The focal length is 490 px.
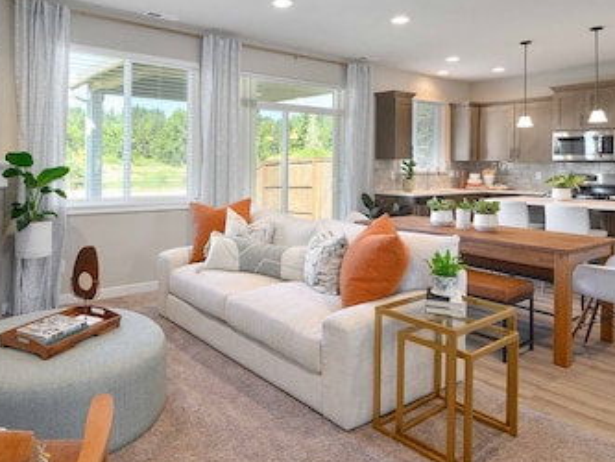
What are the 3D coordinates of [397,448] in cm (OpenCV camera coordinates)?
(38, 96, 244)

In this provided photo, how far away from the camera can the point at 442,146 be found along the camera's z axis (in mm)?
8256

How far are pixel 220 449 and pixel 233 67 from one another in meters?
3.94

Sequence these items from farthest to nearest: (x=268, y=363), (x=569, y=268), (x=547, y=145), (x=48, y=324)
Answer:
(x=547, y=145) → (x=569, y=268) → (x=268, y=363) → (x=48, y=324)

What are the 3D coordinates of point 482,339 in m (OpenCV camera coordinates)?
(1.16, 0.70, 3.66)

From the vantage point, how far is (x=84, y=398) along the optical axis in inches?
81.7

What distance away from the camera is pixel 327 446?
2.39 meters

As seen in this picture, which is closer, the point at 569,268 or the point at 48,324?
the point at 48,324

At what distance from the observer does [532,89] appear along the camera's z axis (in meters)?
7.90

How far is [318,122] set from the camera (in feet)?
21.2

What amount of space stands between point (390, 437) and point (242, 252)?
170cm

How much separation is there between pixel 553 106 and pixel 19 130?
23.0ft

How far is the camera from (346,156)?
6.66 m

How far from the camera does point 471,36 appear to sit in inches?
214

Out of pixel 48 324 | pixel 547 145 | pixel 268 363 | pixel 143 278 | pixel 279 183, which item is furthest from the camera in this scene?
pixel 547 145

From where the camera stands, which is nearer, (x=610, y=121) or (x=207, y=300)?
(x=207, y=300)

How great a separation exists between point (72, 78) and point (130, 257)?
1820 mm

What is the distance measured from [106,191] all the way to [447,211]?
3.14 m

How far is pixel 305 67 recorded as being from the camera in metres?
6.13

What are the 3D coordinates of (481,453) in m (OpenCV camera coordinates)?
(0.74, 0.96, 2.44)

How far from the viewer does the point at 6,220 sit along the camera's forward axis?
374cm

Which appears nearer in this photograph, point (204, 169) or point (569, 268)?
point (569, 268)

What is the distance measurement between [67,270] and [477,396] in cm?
339
